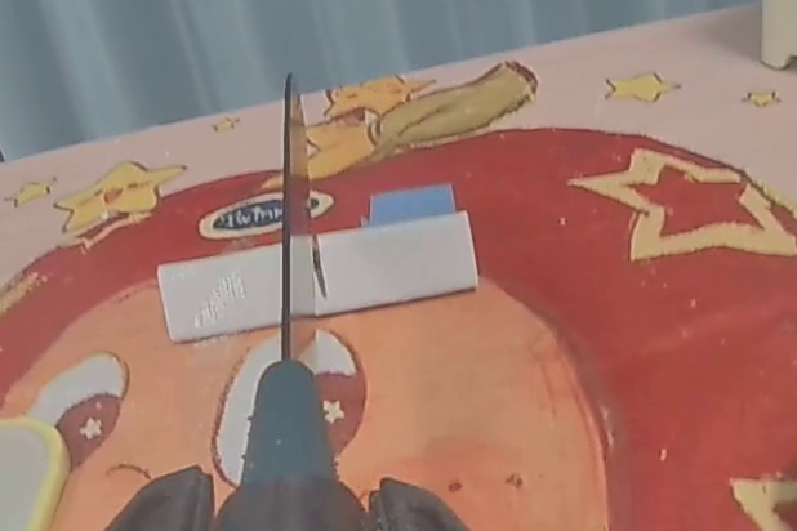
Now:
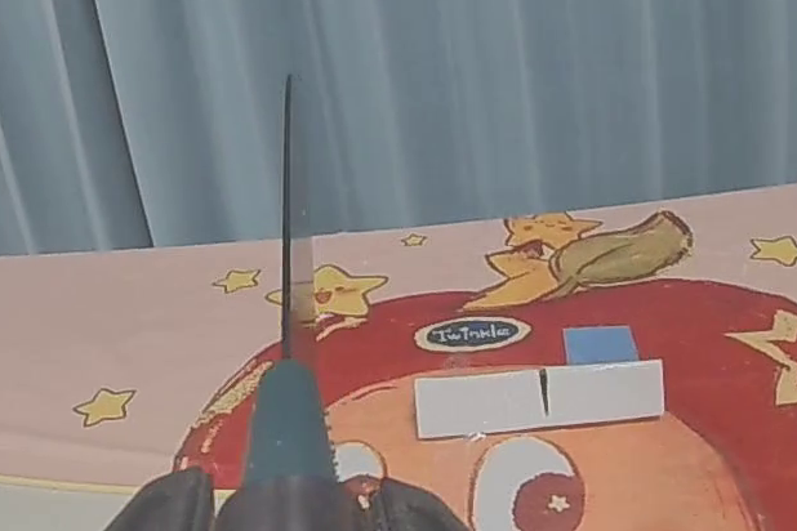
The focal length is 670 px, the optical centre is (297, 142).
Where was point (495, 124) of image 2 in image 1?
[355, 15]
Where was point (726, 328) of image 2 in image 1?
[570, 175]
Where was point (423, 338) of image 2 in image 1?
[208, 226]
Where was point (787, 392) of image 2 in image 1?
[645, 243]
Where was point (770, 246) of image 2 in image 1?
[629, 84]
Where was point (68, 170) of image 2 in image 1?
out of view
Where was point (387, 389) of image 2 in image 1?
[152, 288]
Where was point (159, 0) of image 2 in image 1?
out of view
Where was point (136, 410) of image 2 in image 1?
out of view
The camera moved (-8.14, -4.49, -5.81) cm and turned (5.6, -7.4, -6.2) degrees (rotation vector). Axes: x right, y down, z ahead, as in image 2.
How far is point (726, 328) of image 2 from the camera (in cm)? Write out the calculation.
In image 1: (570, 175)
Lens distortion: too large to triangulate
Estimated depth ≈ 31.7 cm
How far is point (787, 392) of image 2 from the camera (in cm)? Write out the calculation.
In image 1: (645, 243)
Lens distortion: too large to triangulate
Estimated depth ≈ 25.9 cm
